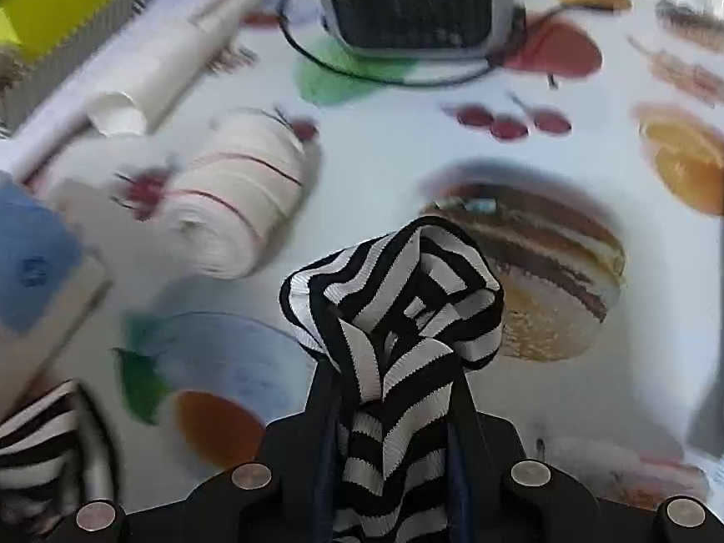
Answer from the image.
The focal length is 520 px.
I'd like to know the width of the white roll at (221, 210). I need it in millimetres. Digits only. Answer: 46
